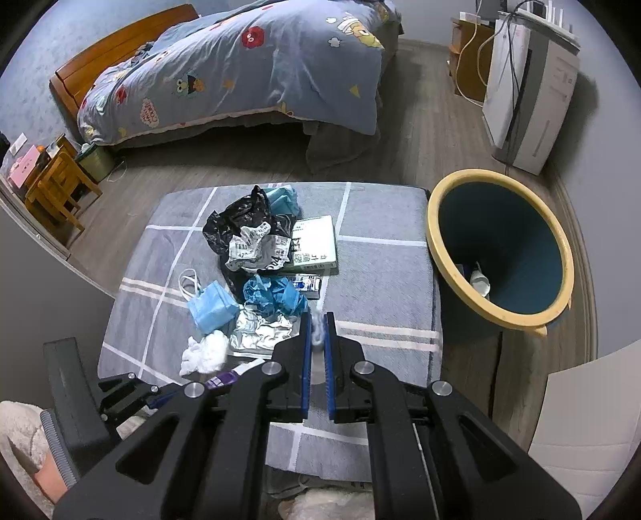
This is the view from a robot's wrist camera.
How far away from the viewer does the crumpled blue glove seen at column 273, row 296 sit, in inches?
10.7 in or so.
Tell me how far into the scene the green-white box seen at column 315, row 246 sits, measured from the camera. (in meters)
Somewhere near 0.312 m.
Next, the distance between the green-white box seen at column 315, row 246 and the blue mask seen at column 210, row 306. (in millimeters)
Around 150 mm.
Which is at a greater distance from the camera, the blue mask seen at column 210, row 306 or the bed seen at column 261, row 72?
It's the bed.
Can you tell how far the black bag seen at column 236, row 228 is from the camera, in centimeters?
Depth: 31.3 cm.
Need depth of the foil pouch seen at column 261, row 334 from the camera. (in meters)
The depth is 0.273 m.
